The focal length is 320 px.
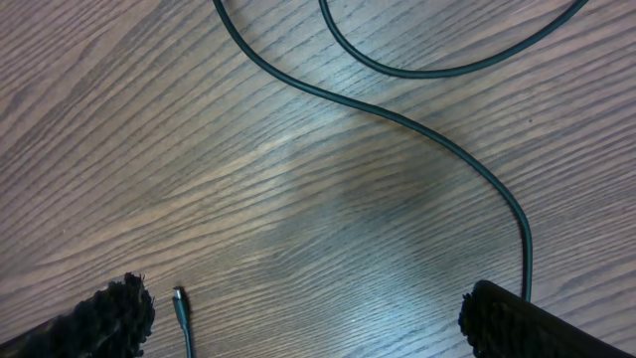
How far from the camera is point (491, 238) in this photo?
0.21 meters

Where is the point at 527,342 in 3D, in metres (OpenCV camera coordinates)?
(0.048, 0.037, 0.072)

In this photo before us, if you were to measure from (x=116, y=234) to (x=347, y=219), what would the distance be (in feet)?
0.59

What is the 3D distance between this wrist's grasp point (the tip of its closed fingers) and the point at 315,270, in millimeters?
139

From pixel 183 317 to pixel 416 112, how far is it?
22.8 cm

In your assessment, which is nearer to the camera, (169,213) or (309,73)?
(309,73)

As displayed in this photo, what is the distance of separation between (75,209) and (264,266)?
158 millimetres

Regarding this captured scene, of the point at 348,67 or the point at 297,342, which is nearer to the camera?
the point at 348,67

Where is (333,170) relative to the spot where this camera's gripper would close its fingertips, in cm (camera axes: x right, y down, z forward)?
(1.2, -3.9, 12.0)

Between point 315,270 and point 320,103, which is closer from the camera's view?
point 320,103

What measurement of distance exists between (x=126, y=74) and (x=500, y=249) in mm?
279

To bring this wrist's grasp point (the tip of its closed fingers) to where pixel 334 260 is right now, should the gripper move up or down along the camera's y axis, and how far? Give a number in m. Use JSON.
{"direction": "down", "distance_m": 0.023}

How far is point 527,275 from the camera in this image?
0.677ft

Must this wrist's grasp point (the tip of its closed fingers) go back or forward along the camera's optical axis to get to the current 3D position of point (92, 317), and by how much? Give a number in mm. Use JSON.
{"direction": "back", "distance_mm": 26}

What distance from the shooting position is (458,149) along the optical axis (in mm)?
197

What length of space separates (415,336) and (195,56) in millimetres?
247

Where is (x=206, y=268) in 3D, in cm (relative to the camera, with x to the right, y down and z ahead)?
(-8.3, 6.9, 24.4)

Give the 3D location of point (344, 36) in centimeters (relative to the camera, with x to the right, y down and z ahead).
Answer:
(1.8, -8.7, 19.8)

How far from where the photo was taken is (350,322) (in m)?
0.23

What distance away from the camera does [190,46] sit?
8.43 inches

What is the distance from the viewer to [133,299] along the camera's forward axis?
0.08m

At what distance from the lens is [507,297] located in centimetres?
8.0

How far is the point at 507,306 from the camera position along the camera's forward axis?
79mm

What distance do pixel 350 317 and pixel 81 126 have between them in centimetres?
24.3

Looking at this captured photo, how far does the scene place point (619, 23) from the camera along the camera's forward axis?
0.17 meters
